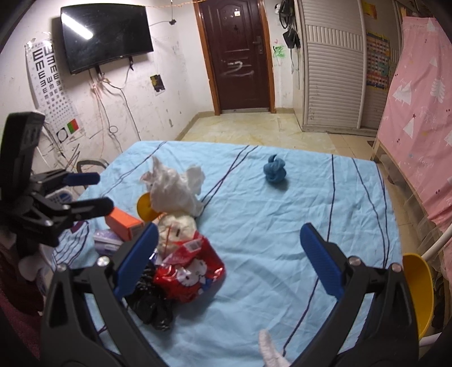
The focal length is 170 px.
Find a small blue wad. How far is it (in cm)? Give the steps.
Pixel: (275, 170)
Edge pixels: (272, 155), (276, 184)
Span in the image = √((276 − 272)² + (184 − 155)²) = 29 px
Actual span ≈ 4.3 cm
Depth = focal length × actual span / span in the image = 170 × 4.3 / 29 = 25.2 cm
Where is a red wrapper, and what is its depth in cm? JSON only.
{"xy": [188, 272], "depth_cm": 13.2}
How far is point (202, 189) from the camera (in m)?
0.259
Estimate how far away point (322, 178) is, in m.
0.236
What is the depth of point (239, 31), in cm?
169.0
